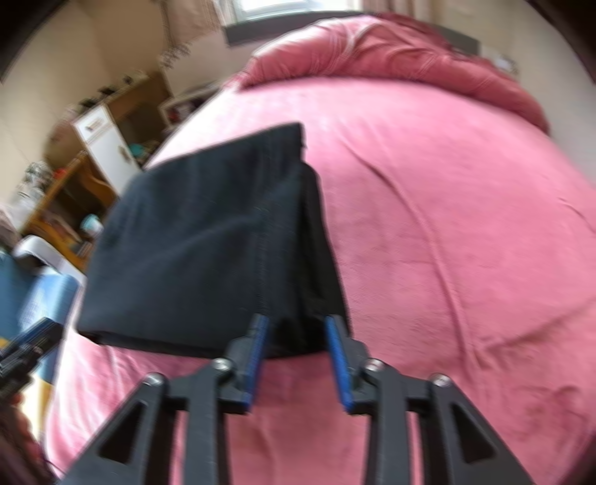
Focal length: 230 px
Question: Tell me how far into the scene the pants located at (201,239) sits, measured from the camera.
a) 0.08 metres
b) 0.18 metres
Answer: b

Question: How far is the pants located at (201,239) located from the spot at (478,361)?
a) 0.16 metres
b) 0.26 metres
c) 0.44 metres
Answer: b

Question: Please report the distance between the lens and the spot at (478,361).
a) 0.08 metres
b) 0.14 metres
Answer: b

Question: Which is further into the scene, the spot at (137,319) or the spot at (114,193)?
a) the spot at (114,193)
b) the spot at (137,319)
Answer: a

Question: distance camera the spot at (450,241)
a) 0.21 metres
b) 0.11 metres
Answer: a

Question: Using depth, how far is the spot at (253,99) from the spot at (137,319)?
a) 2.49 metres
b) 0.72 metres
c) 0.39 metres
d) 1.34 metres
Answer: b

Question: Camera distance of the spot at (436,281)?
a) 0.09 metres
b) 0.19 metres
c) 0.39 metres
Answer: b

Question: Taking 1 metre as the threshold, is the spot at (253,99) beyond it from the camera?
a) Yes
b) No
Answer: b

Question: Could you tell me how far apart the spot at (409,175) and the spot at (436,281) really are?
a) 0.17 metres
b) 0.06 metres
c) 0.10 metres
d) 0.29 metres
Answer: a

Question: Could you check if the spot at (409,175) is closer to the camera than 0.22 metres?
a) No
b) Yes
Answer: a

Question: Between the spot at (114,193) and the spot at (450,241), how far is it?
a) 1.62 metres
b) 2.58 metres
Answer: a

